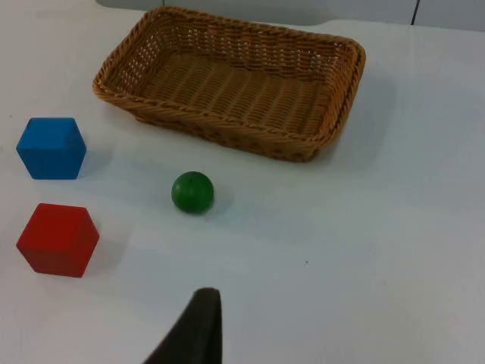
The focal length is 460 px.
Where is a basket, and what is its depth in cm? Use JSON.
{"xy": [267, 90], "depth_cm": 60.3}
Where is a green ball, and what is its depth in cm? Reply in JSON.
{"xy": [192, 189], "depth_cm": 46.3}
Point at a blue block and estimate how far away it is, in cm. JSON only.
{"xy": [51, 148], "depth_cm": 48.9}
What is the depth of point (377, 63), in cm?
65.7
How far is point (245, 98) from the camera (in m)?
0.594
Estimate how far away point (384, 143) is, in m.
0.549
